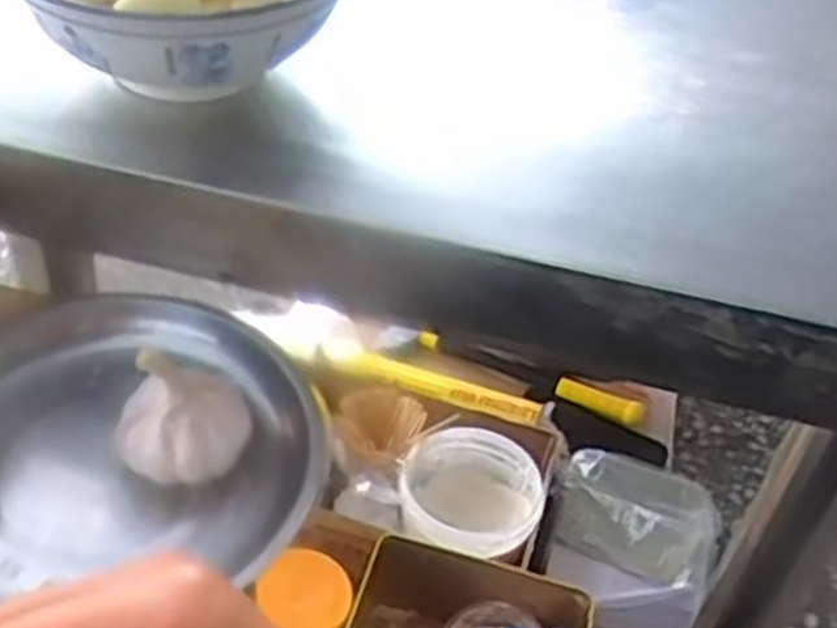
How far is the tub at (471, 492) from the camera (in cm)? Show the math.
Endpoints: (397, 490), (546, 490)
True size ≈ 13.5 cm
Size in the image = 546 - 397 = 149 px
Focal length ≈ 1000 px
Depth = focal length · true size / size in the image = 1000 · 13.5 / 149 = 90.6 cm
